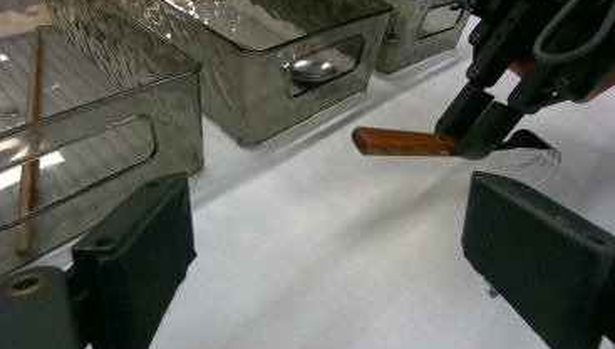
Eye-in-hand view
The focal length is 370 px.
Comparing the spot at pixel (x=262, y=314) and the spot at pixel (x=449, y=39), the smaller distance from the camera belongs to the spot at pixel (x=262, y=314).
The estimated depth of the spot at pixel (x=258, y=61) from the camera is 21.5 cm.
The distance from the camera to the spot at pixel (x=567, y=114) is 36.2 cm.
